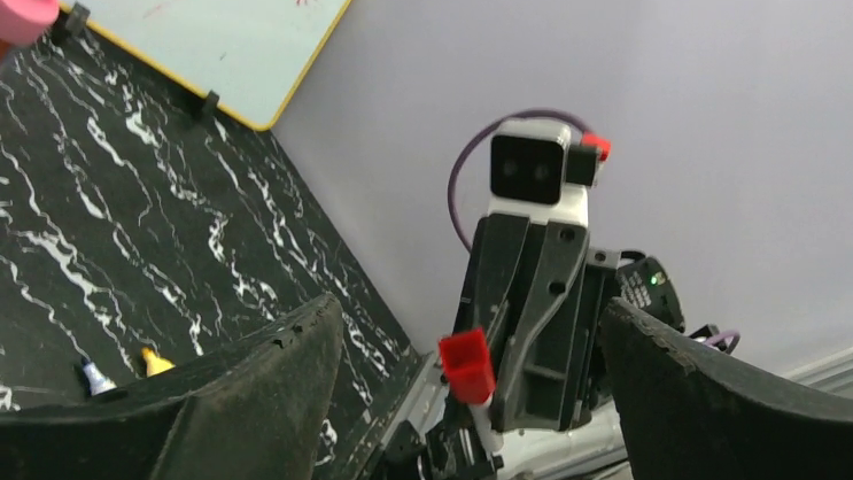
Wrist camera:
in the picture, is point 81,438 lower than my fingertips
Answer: Yes.
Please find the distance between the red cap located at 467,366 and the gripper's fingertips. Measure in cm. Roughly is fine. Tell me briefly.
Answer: About 2 cm.
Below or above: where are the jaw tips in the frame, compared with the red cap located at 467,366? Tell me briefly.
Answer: The jaw tips appear above the red cap located at 467,366 in the frame.
